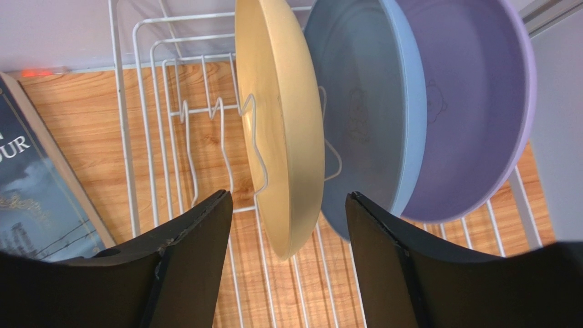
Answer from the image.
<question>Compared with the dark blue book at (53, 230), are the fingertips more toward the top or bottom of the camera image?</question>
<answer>The fingertips are nearer the top of the camera image than the dark blue book at (53, 230).</answer>
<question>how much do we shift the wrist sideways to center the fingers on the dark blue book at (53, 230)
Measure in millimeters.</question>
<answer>Roughly 211 millimeters to the left.</answer>
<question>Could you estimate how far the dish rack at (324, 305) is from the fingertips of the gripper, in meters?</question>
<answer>About 0.214 meters straight-line.</answer>
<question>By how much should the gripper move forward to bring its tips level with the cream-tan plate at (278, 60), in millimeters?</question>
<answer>Something like 37 millimeters.</answer>
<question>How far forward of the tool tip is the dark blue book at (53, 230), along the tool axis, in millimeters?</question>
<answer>It's 37 millimeters.</answer>
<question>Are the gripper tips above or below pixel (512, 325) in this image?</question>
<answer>The gripper tips appear above pixel (512, 325) in the image.</answer>
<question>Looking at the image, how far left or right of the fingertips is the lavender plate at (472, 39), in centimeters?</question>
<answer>12.4 centimeters to the right.</answer>
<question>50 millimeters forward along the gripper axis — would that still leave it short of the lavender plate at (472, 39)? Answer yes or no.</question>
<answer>yes</answer>
